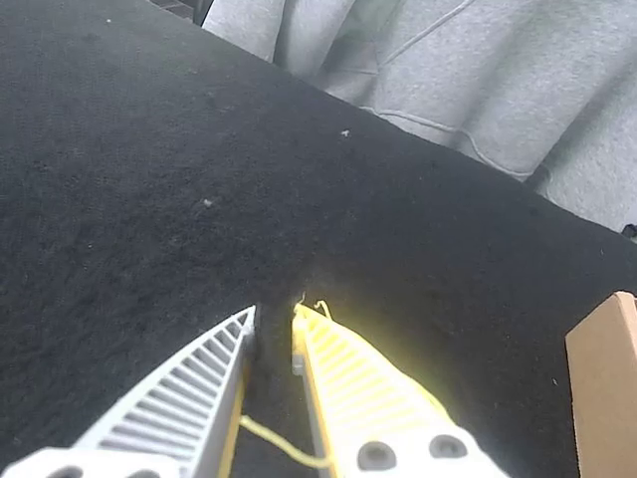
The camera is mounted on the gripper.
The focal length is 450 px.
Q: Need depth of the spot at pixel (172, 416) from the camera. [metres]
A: Approximately 0.086 m
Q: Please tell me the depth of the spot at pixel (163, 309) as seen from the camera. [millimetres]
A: Approximately 225 mm
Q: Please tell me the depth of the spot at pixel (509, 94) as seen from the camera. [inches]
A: Approximately 20.8 in
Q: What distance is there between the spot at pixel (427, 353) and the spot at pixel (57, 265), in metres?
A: Approximately 0.200 m
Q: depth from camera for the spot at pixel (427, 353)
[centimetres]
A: Approximately 25.4 cm
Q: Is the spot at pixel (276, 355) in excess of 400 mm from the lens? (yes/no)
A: No
